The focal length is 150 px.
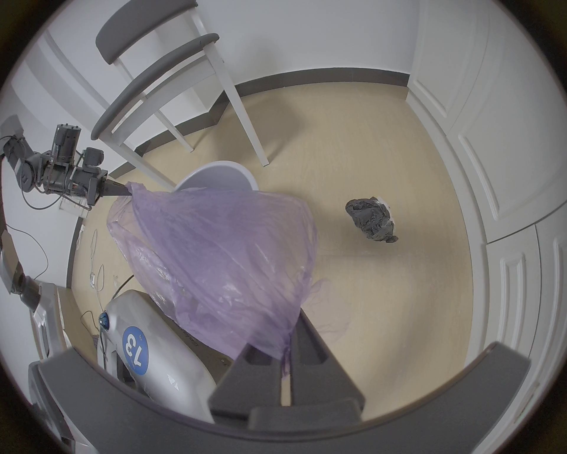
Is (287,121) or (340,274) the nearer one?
(340,274)

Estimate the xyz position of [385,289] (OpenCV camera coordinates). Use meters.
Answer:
(0.268, 0.163, 0.337)

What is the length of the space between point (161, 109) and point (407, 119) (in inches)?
51.21

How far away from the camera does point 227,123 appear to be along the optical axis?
72.2cm

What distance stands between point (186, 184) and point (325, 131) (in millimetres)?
548

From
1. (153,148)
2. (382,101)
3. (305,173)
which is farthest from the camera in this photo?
(153,148)

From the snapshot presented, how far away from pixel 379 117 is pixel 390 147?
20.4 centimetres

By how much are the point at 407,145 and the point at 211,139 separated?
920 millimetres

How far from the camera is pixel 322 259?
1.314 ft

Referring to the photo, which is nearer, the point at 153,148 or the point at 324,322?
the point at 324,322

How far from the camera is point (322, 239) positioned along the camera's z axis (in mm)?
417

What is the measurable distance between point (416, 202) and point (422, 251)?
154mm

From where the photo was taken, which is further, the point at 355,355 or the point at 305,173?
the point at 305,173

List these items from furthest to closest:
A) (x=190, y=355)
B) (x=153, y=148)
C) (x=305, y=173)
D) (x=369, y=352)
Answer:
1. (x=153, y=148)
2. (x=305, y=173)
3. (x=369, y=352)
4. (x=190, y=355)

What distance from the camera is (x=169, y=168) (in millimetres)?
720

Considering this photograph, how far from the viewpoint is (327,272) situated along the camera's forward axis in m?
0.387

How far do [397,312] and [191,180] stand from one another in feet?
1.925

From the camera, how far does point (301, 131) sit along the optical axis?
57.4 cm

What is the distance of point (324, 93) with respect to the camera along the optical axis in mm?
647

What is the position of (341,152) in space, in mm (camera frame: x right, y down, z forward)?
(208, -268, 497)

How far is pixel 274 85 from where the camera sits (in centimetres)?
73.7

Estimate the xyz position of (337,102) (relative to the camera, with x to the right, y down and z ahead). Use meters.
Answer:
(0.266, -0.614, 0.602)

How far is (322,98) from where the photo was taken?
2.083 feet
